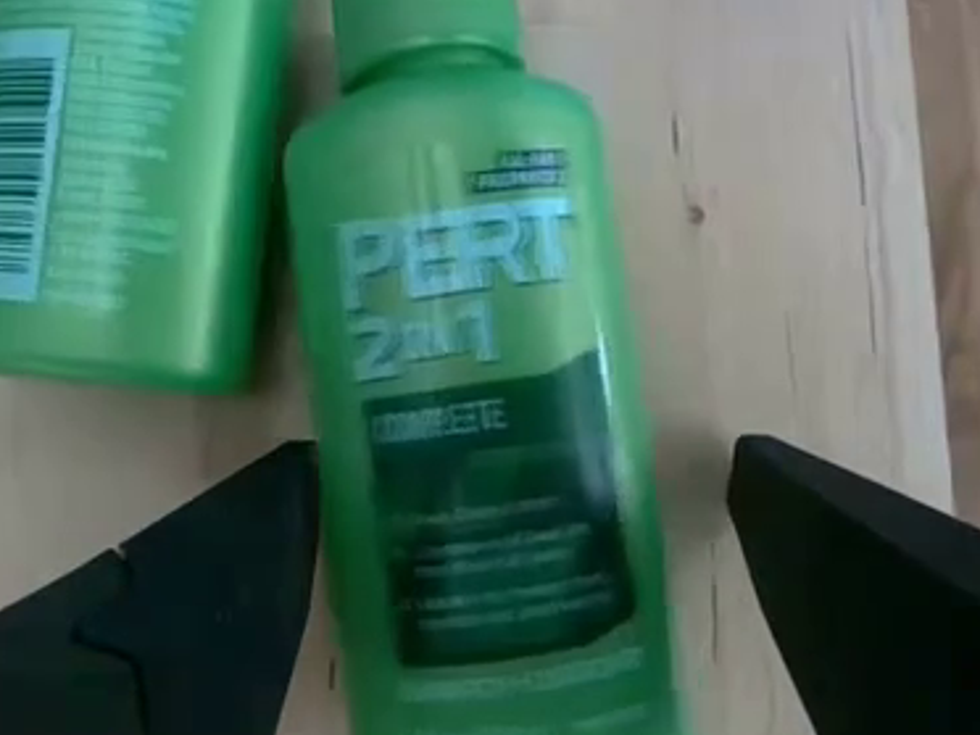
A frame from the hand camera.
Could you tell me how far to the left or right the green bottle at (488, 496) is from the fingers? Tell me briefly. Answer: 0.8 cm to the left or so.
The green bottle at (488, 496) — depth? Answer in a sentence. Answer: It's about 8.5 cm away.
